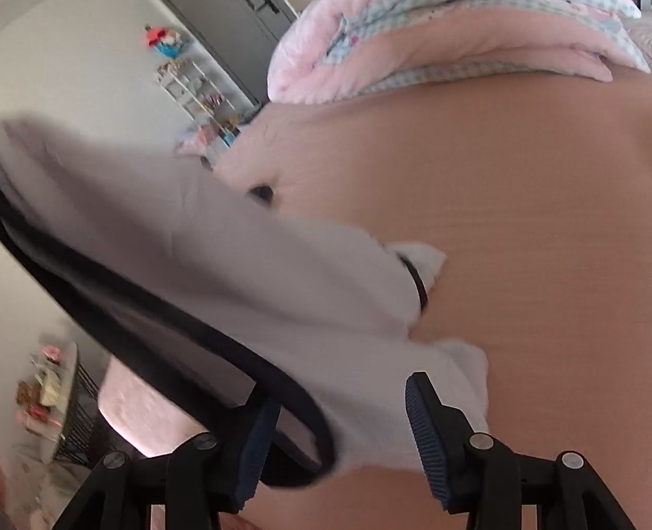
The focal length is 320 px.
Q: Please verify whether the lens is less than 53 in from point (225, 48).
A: Nope
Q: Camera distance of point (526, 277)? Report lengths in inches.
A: 10.4
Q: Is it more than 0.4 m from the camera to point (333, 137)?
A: Yep
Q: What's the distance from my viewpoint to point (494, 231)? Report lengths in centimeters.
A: 31.5
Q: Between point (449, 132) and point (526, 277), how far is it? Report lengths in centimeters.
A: 31.2
